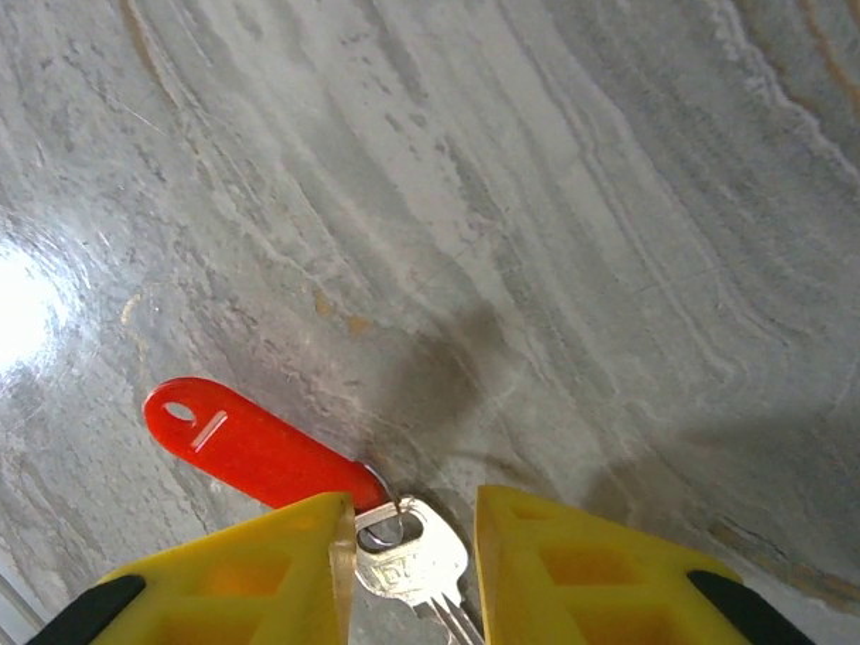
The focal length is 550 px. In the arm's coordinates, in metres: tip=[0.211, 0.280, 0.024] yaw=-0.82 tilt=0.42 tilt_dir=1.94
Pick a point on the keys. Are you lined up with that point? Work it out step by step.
Keys: pixel (440, 562)
Where the gripper would land: (435, 483)
Gap right in the picture ≈ 0.001 m
Gap up in the picture ≈ -0.018 m
Picture right, in the arm's axes = (cos(yaw), sin(yaw)) = (cos(-0.82), sin(-0.82)) = (0.682, -0.731)
Picture up, in the arm's axes = (-sin(yaw), cos(yaw)) = (0.731, 0.682)
Move = gap right * picture right + gap up * picture up = 0.001 * (0.682, -0.731) + (-0.018) * (0.731, 0.682) = (-0.012, -0.013) m
New position = tip + move = (0.211, 0.280) + (-0.012, -0.013) = (0.199, 0.267) m
Distance to move = sqrt((-0.012)^2 + (-0.013)^2) = 0.018 m
Lined up (within 0.02 m)? 0.018 < 0.02, so yes
